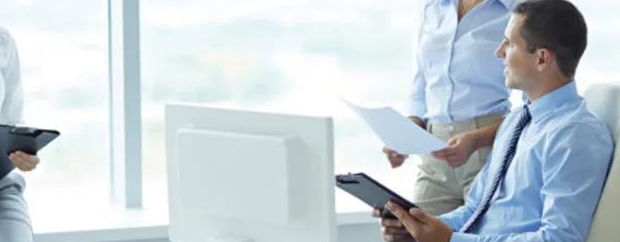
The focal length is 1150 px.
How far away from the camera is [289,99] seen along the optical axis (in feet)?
14.9

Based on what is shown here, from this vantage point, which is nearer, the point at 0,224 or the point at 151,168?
the point at 0,224

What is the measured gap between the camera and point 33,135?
3139 mm

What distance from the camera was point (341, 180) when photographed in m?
2.44

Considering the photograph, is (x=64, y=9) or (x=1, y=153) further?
(x=64, y=9)

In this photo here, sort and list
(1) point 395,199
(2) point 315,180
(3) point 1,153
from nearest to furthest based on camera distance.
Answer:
(2) point 315,180, (1) point 395,199, (3) point 1,153

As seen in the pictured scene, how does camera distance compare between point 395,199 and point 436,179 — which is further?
point 436,179

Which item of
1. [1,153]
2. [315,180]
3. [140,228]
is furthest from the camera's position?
[140,228]

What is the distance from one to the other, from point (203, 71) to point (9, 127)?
4.55ft

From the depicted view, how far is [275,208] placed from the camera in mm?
2090

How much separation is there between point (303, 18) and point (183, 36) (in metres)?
0.50

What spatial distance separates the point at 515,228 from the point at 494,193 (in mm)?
126

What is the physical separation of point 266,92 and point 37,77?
0.89 metres

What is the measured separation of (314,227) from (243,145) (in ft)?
0.65

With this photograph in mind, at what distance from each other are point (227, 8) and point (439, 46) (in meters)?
1.31

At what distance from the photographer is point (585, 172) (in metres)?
2.53

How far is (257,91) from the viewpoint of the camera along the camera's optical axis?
4495 mm

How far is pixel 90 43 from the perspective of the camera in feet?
13.9

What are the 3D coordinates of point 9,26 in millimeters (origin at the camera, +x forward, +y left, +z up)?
(4120, 1083, 340)

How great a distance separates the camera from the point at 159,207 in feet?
14.1

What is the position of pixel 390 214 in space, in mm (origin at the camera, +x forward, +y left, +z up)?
(2676, -186, -216)

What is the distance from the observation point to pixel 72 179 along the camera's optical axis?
4289 millimetres

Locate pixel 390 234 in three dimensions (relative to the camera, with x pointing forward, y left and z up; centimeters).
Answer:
(272, -19, -27)
